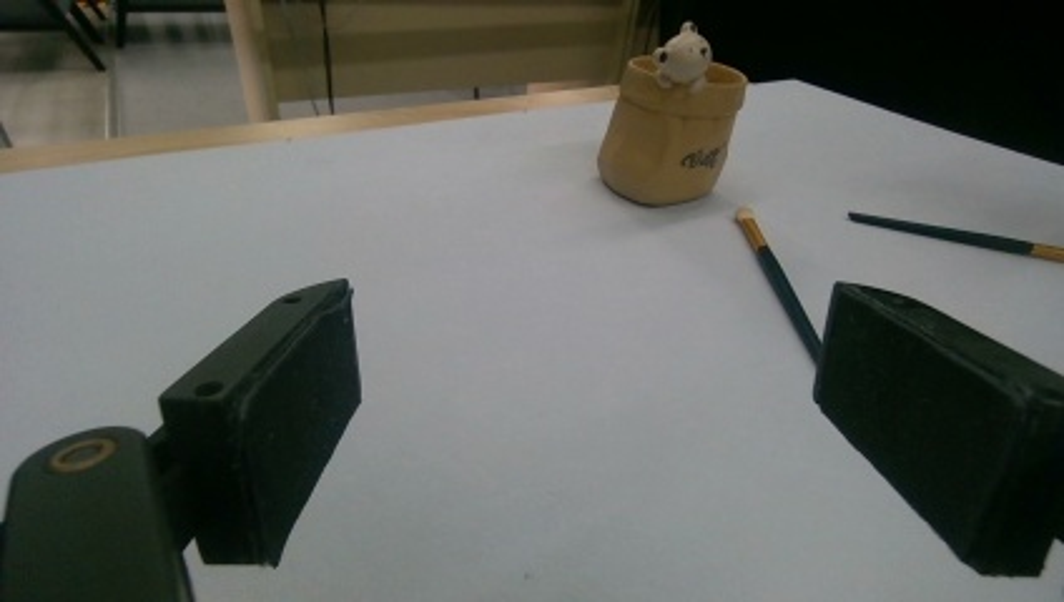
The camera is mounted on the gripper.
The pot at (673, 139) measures 7.4 cm across.
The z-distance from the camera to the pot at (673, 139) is 32.4 cm.
